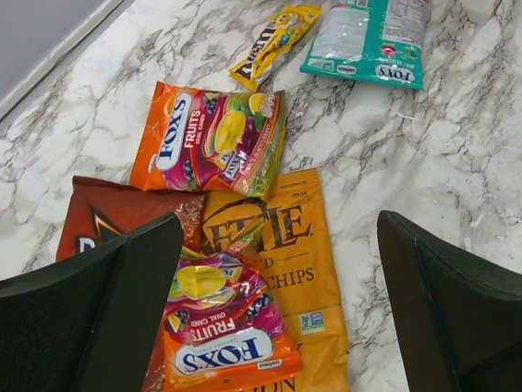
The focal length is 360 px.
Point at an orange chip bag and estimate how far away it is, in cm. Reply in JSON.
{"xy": [207, 140], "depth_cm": 39.3}
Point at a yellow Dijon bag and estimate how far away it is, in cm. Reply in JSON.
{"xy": [296, 249], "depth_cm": 37.8}
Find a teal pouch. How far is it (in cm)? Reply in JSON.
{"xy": [370, 36], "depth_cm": 40.0}
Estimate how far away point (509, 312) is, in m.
0.060
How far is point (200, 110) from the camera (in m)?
0.408
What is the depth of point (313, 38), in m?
0.446
